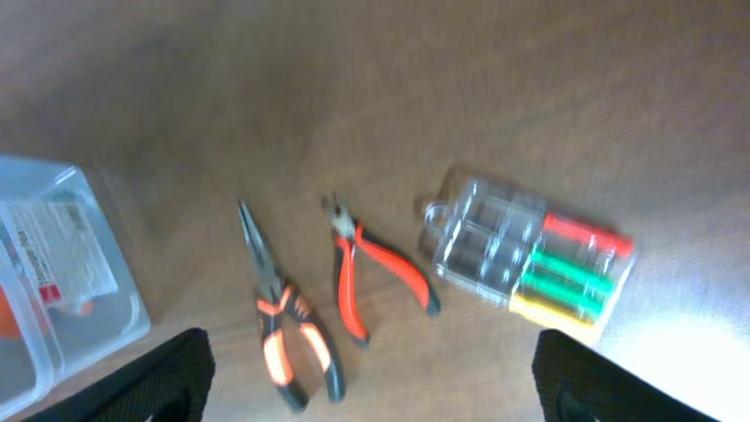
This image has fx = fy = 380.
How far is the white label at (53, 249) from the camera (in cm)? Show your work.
Actual size ≈ 8.2 cm
Edges: (32, 201), (76, 303)
Size in the image = sqrt((76 - 32)^2 + (303 - 201)^2) = 111 px
Depth = focal length * actual size / size in the image = 380 * 8.2 / 111 = 28.1 cm
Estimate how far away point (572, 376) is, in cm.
7.8
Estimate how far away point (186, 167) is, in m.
0.317
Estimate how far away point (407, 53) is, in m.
0.271
